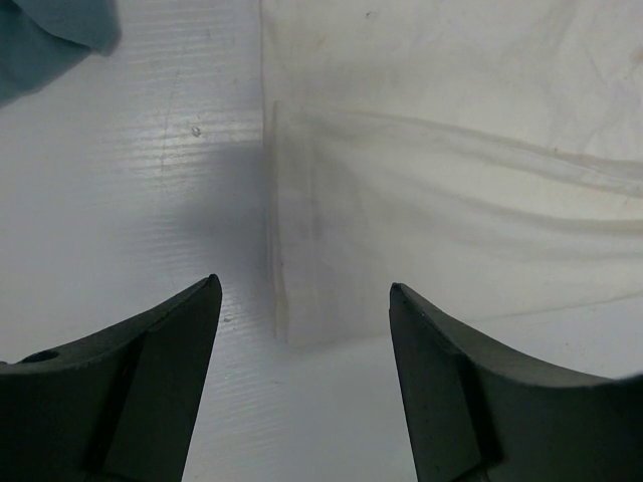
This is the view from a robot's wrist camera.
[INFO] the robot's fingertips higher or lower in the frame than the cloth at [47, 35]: lower
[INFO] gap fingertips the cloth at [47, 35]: 17 cm
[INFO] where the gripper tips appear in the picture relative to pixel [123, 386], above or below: above
